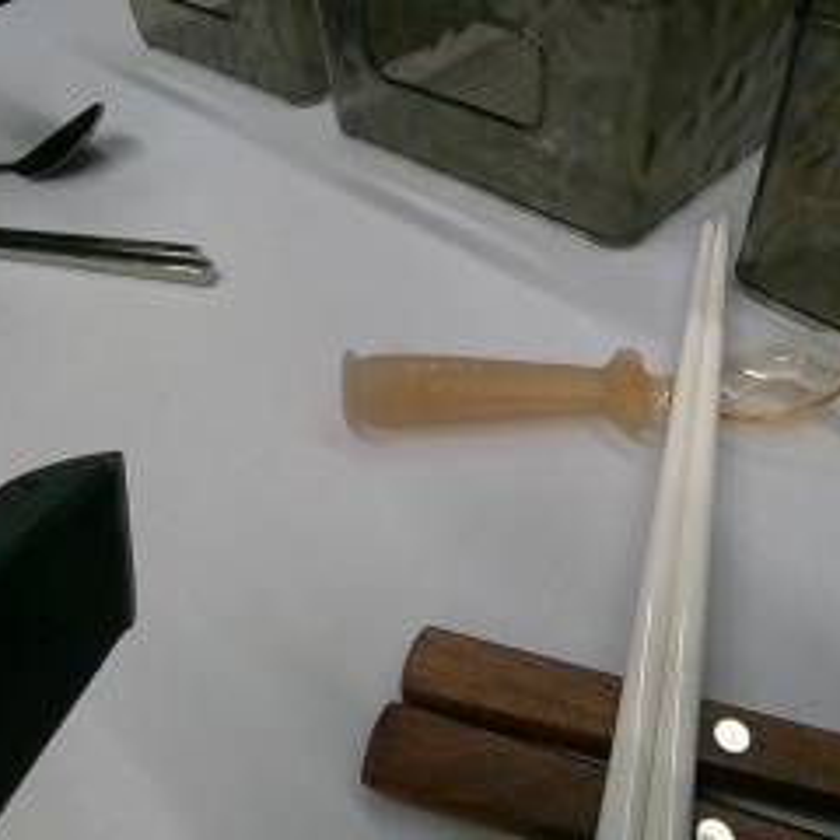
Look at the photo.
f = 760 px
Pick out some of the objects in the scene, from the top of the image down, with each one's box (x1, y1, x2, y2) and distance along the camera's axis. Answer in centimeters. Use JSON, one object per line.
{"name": "transparent gray plastic bin", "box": [318, 0, 791, 245], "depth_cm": 22.0}
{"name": "white chopstick", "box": [595, 217, 724, 840], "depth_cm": 12.9}
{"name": "white chopstick", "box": [644, 217, 728, 840], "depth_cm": 12.4}

